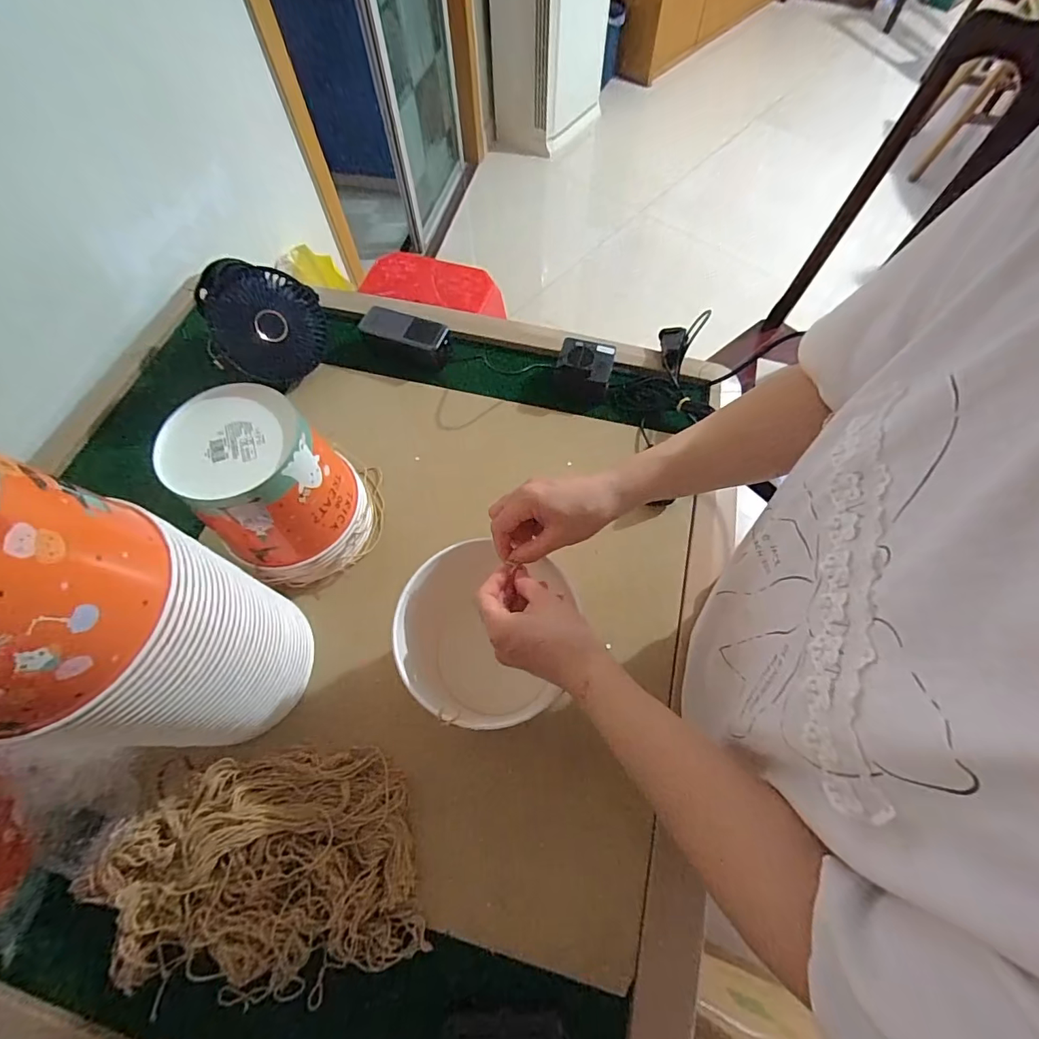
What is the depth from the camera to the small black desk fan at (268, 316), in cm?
67.8
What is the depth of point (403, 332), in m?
0.688
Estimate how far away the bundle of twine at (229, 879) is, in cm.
42.1
